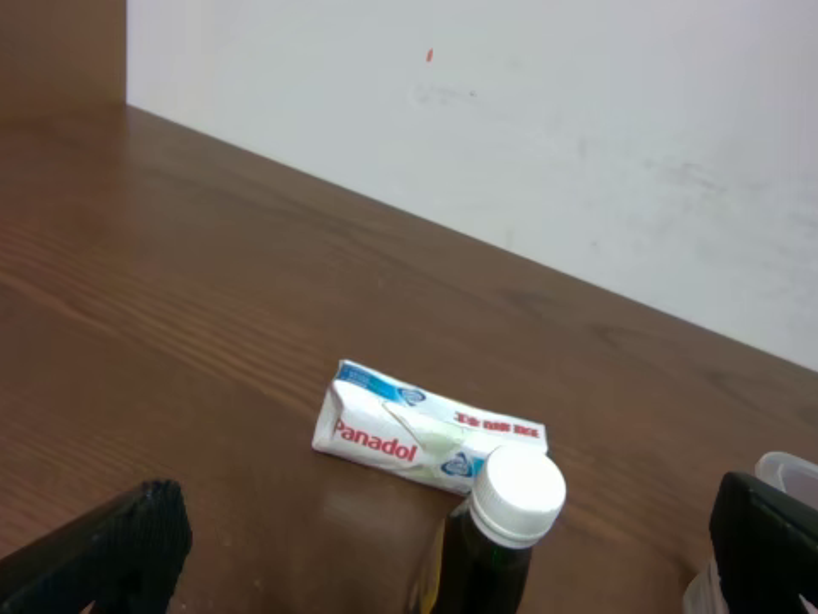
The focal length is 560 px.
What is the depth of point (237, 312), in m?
0.40
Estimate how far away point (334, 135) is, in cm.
63.0
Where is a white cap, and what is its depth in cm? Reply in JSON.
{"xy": [518, 495], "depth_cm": 18.3}
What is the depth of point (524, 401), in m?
0.41
